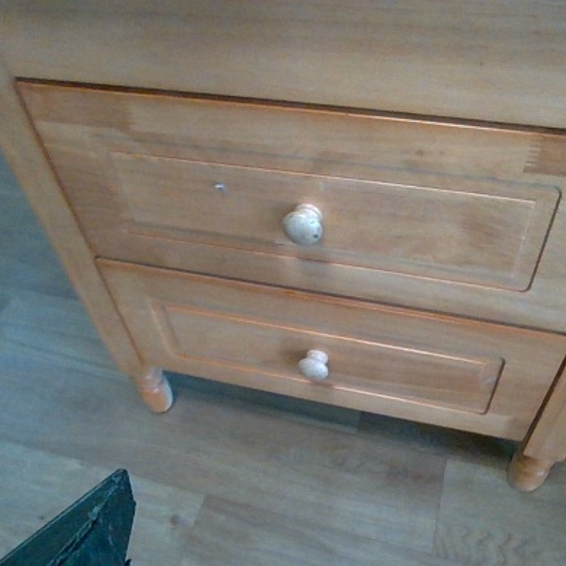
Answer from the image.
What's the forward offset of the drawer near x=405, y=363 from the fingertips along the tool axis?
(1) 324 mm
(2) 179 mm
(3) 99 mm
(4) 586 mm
1
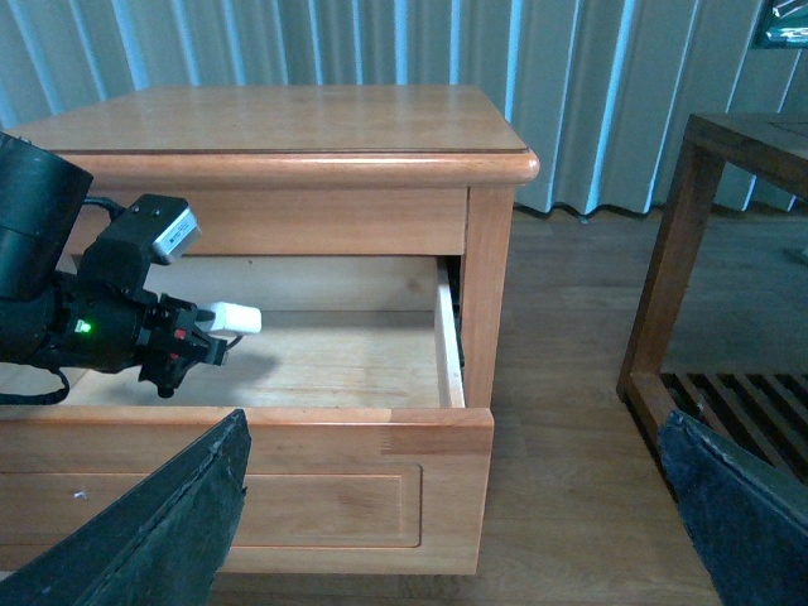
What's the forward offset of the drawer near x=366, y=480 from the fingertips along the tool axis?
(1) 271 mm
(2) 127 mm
2
